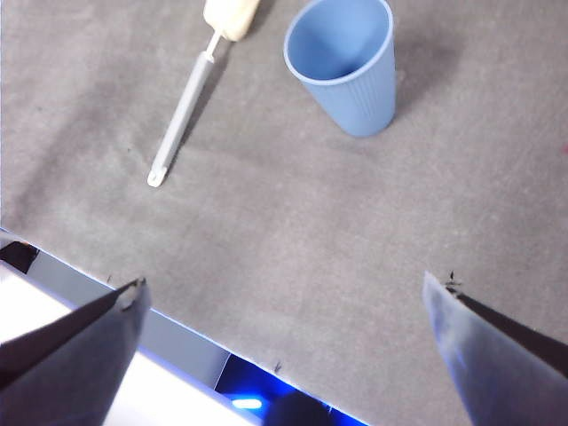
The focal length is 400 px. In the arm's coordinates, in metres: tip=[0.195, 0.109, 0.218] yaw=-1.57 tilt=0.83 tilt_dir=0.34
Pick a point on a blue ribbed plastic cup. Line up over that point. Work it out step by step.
Blue ribbed plastic cup: pixel (338, 43)
Spot straight below the gripper: (380, 344)
Offset right in the image ≈ -0.007 m
Offset up in the image ≈ 0.242 m
Image right, in the arm's axes = (cos(yaw), sin(yaw)) = (cos(-1.57), sin(-1.57)) = (0.001, -1.000)
Image up, in the arm's axes = (-sin(yaw), cos(yaw)) = (1.000, 0.001)
Move = offset right × image right + offset up × image up = -0.007 × (0.001, -1.000) + 0.242 × (1.000, 0.001) = (0.242, 0.007) m
Target = tip + move = (0.195, 0.109) + (0.242, 0.007) = (0.437, 0.116) m
Distance to move = √(0.242² + 0.007²) = 0.242 m
Lined up to begin with (within 0.02 m)? 0.242 ≥ 0.02, so no
